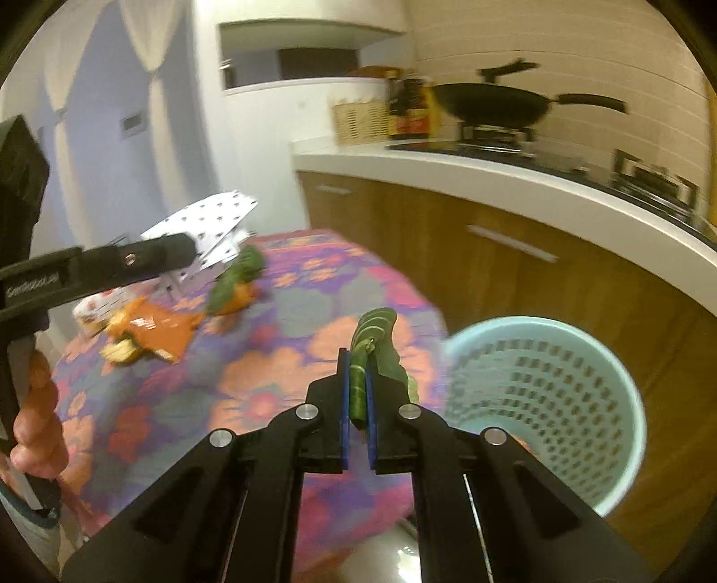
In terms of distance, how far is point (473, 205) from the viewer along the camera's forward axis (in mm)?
377

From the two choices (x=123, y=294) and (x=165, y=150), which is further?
(x=165, y=150)

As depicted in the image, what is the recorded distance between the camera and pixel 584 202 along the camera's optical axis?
22.2 cm

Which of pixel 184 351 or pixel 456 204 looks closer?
pixel 184 351

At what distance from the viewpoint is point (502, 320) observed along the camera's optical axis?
1.022 ft

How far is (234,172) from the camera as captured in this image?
69.1 centimetres

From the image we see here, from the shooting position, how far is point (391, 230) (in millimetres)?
575

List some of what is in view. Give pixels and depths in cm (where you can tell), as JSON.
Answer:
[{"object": "pale blue perforated basket", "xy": [544, 403], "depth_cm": 32.6}, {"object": "bag", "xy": [206, 224], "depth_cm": 13.8}, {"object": "printed carton", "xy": [96, 305]}, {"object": "folded green leaf", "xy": [374, 340], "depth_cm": 12.4}]

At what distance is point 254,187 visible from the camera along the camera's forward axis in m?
0.754

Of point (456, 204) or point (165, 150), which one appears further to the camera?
point (165, 150)

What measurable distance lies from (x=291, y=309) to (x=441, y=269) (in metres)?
0.316

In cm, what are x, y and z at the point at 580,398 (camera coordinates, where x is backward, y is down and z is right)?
(-26.3, 14.5, 30.2)

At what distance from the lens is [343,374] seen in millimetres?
98

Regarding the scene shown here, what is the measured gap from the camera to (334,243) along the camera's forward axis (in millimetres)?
411

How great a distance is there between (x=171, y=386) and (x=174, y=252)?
0.558 feet

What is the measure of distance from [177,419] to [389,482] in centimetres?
17.9

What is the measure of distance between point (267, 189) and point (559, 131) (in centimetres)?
94.1

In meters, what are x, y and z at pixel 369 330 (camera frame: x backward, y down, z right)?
(-0.131, 0.018, 0.006)
